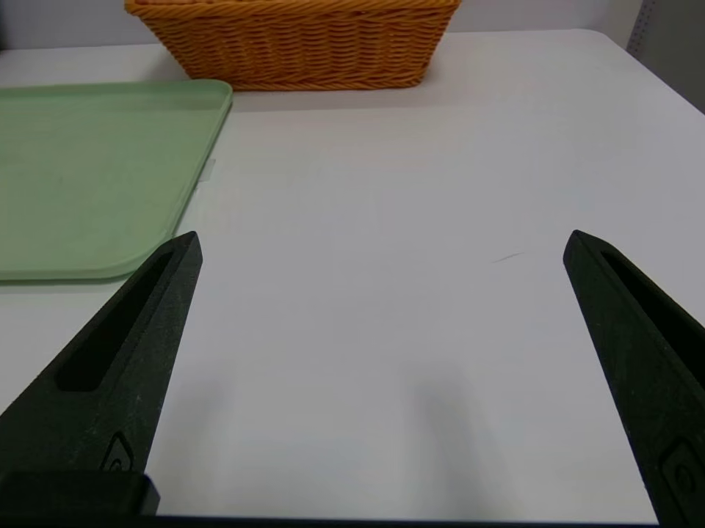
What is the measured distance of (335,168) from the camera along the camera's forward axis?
1.159ft

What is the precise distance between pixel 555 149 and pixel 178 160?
288 millimetres

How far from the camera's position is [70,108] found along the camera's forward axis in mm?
439

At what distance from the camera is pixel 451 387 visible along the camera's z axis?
0.213 metres

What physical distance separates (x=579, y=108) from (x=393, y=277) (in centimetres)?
26.9

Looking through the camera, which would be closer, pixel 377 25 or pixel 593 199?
pixel 593 199

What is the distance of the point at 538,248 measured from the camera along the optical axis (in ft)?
0.919

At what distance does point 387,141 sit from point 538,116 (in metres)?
0.134

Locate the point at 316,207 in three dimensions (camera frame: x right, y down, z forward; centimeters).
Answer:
(-2.4, -3.8, 31.7)

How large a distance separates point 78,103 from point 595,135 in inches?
18.19

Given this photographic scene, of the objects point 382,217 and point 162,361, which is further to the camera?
point 382,217

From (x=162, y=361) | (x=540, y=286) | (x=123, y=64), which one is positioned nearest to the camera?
(x=162, y=361)

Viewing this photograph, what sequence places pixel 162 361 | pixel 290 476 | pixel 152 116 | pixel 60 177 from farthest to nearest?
pixel 152 116 > pixel 60 177 > pixel 290 476 > pixel 162 361

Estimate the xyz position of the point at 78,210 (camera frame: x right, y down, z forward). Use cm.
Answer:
(-18.6, -3.7, 31.7)

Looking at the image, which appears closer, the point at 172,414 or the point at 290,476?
the point at 290,476

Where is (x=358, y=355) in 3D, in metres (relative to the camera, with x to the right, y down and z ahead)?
(0.002, 0.044, 0.227)

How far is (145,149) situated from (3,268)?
0.145 metres

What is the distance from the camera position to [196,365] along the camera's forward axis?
0.224 metres

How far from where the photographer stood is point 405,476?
0.602ft

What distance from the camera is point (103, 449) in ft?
0.225

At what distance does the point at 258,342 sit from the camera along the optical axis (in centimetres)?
23.3

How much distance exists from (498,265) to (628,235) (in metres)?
0.087

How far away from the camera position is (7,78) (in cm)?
51.1
